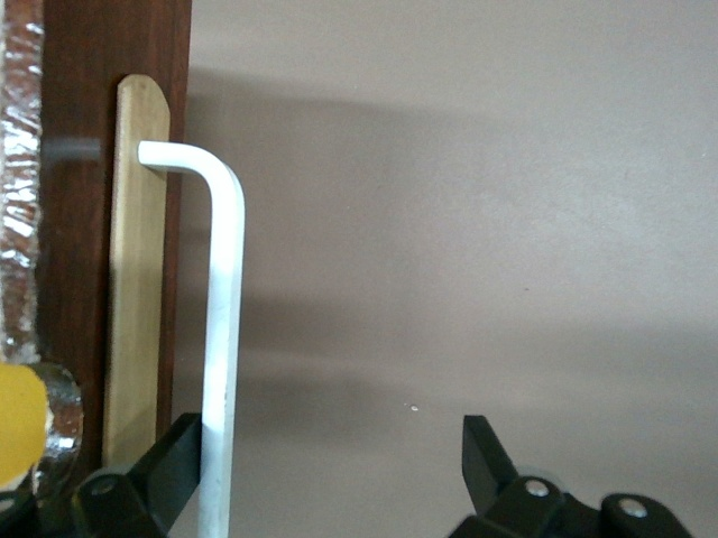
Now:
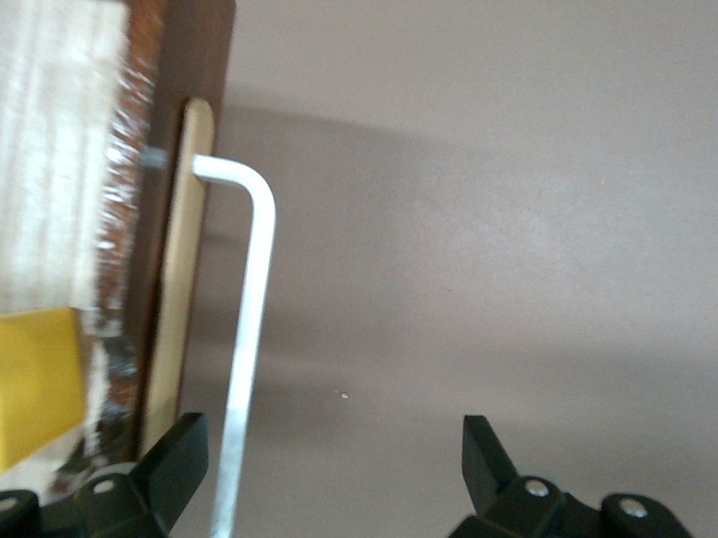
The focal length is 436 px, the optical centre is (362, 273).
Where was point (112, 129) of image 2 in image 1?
moved
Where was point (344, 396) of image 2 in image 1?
[414, 409]
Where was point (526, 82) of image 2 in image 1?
[606, 46]
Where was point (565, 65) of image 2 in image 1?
[655, 21]
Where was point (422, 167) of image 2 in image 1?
[489, 154]
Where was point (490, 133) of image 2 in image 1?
[566, 110]
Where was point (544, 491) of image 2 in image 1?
on the gripper
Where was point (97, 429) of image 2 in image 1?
moved
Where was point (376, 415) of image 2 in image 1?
[449, 428]
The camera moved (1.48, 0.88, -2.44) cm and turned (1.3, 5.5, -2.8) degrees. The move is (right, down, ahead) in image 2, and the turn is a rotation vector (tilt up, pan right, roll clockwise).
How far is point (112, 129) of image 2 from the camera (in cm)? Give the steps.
In image 1: it moved, so can't triangulate
Depth ≈ 11.8 cm
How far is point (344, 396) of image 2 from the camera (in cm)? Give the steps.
In image 1: (414, 409)
Lens distortion: small
Without the rotation = (414, 409) rotated by (-1.3, -5.5, 2.8) degrees = (365, 420)
Disparity in y = 420 - 396 = 24 px
Pixels from centre = 420 - 273 = 147 px
Depth = (focal length * move down - pixels from centre * move ahead) / disparity = (436 * 0.88 - 147 * (-2.44)) / 24 = (383.68 - (-358.68)) / 24 = 742.36 / 24 = 30.9 cm
